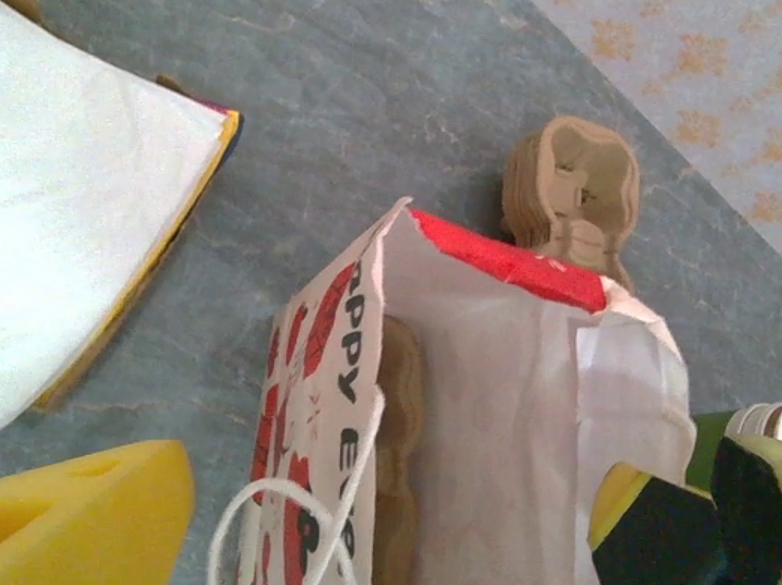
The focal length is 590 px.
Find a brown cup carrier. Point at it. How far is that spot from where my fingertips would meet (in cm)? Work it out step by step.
Where the fingertips would meet: pixel (448, 467), depth ≈ 9.4 cm
Brown cup carrier: pixel (573, 174), depth ≈ 53.4 cm
Ahead = object depth - fingertip depth = 53.4 - 9.4 = 44.0 cm
Right of the fingertips ≈ 11.9 cm
Down from the fingertips ≈ -10.3 cm
Distance = √(ahead² + right² + down²) = √(44.0² + 11.9² + (-10.3)²) = 46.7 cm
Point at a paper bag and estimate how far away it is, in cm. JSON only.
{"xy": [556, 379], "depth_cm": 29.5}
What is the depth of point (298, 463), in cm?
23.6
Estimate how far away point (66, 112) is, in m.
0.358
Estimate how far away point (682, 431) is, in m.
0.241
